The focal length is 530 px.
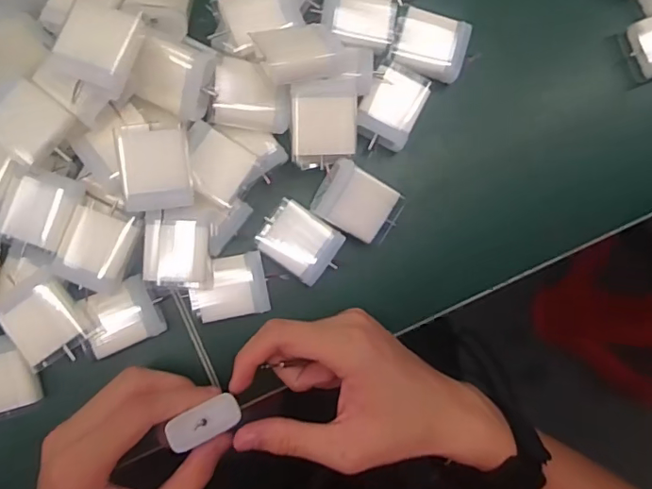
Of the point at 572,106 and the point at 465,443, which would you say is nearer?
the point at 465,443

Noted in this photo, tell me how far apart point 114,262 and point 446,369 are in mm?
428

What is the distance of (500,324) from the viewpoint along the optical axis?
110.3 cm

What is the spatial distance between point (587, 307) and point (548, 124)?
28.24 inches

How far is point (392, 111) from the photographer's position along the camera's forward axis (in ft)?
1.216

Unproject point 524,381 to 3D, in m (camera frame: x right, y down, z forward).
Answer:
(0.401, 0.279, 1.108)

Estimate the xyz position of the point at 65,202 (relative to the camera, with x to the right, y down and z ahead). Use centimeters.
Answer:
(-16.5, -2.7, 33.1)

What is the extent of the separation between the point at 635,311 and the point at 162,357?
2.992 ft

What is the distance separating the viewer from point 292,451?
0.302m

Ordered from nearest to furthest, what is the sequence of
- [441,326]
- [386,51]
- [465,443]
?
[465,443] < [386,51] < [441,326]

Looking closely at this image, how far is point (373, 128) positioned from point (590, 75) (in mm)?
194

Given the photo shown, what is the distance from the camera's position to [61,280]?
334mm

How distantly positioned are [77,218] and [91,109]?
0.230 ft

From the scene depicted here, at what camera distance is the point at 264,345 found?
0.997 ft

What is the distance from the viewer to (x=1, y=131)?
1.008 ft

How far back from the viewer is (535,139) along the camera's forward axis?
18.27 inches

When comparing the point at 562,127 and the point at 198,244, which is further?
the point at 562,127

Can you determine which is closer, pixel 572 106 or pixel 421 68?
pixel 421 68

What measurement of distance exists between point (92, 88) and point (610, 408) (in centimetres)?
112.2

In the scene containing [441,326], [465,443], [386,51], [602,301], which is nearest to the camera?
[465,443]

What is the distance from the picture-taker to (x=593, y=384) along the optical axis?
1.078 m

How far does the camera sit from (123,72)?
0.992 feet

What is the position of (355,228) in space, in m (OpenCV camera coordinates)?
(0.019, -0.010, 0.362)
